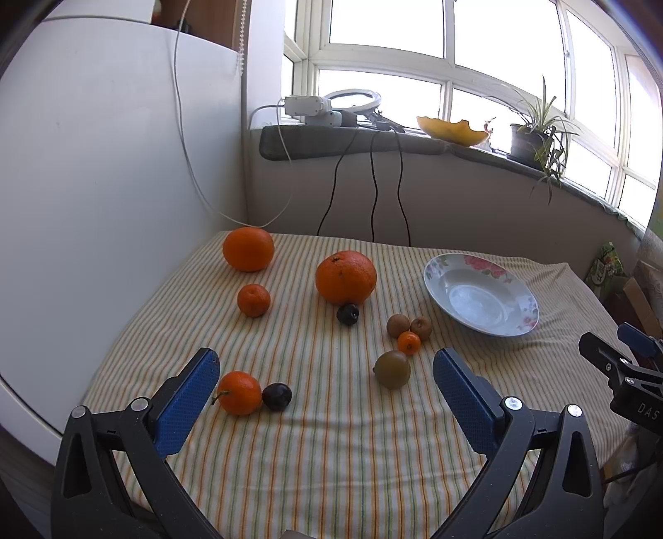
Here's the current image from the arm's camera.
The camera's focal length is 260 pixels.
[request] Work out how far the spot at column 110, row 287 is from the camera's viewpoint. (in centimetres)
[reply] 22.3 cm
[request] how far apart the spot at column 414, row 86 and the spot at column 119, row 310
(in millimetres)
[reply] 1457 mm
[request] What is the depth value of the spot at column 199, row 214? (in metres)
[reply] 0.413 m
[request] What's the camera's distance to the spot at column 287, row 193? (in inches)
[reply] 22.6 in
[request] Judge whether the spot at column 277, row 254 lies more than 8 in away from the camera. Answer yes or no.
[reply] Yes
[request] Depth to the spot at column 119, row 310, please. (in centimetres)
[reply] 23.8 cm
